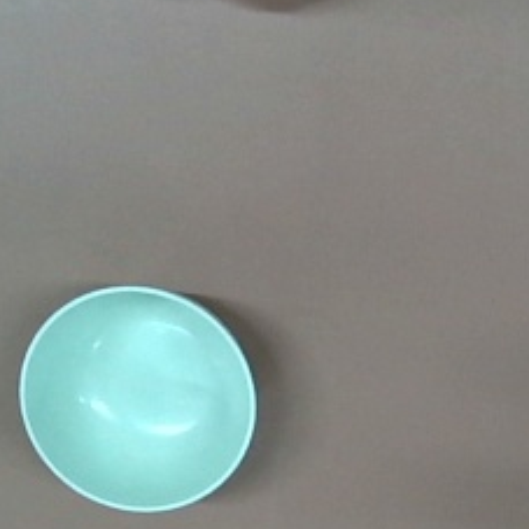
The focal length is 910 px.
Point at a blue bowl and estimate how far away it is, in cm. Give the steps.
Location: (136, 383)
Opposite edges: (22, 399), (255, 399)
Size in pixels = 255 - 22 = 233 px
Physical size ≈ 13.4 cm
Distance from the camera = focal length · physical size / size in pixels = 910 · 13.4 / 233 = 52.3 cm
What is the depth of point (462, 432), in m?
0.568
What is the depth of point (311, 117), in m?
0.522
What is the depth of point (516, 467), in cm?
57.3
